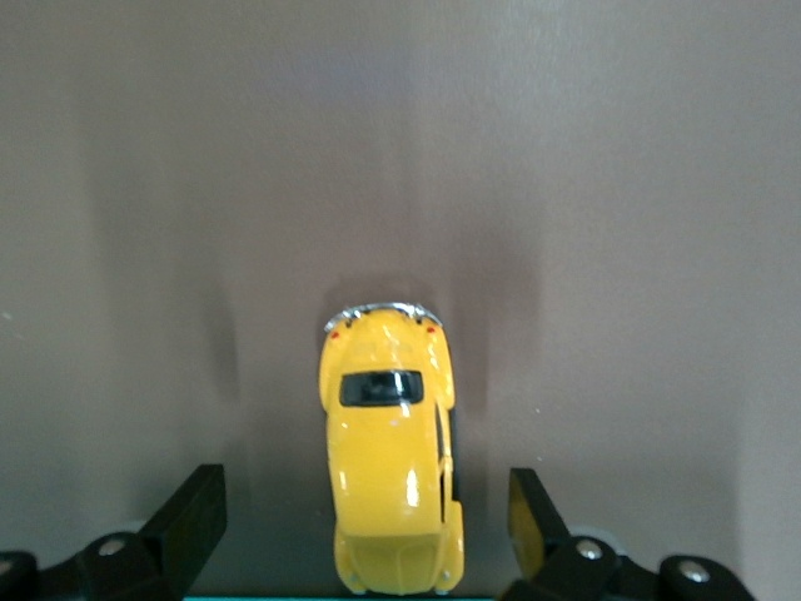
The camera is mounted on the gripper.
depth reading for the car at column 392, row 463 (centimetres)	14.5
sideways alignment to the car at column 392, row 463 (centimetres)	0.7 to the right
